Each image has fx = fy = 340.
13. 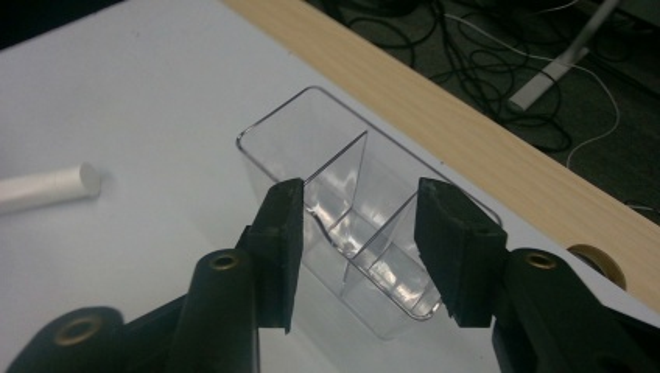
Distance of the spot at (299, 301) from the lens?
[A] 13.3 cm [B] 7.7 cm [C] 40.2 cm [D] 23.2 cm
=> [D] 23.2 cm
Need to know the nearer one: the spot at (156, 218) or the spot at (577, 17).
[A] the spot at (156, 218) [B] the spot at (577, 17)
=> [A] the spot at (156, 218)
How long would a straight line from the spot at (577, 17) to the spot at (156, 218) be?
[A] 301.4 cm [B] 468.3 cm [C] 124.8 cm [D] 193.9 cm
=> [D] 193.9 cm
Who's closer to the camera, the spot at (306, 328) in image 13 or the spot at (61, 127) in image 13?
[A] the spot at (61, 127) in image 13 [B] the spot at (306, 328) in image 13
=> [B] the spot at (306, 328) in image 13
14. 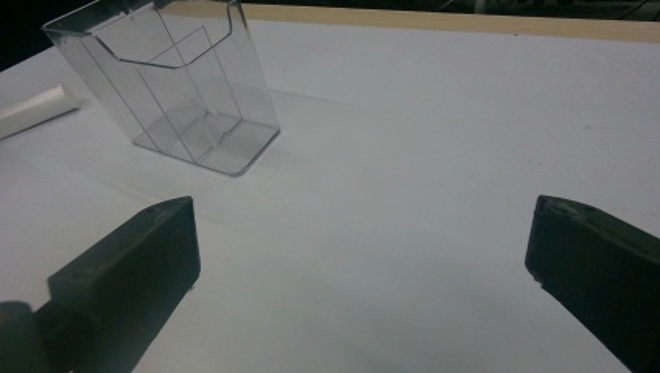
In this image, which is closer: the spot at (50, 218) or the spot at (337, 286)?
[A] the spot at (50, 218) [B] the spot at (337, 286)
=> [B] the spot at (337, 286)
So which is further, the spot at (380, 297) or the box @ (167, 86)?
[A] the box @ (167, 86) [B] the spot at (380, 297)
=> [A] the box @ (167, 86)
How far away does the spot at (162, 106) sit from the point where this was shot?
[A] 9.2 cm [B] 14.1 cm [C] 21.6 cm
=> [C] 21.6 cm
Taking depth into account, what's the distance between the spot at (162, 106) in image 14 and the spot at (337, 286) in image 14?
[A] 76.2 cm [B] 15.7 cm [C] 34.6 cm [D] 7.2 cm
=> [B] 15.7 cm
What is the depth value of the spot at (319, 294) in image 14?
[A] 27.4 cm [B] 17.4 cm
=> [B] 17.4 cm
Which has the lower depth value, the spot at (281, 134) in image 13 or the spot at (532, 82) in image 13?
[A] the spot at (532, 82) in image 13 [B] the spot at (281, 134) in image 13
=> [B] the spot at (281, 134) in image 13
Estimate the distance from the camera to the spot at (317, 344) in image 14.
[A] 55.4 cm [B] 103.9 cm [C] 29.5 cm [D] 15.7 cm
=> [D] 15.7 cm
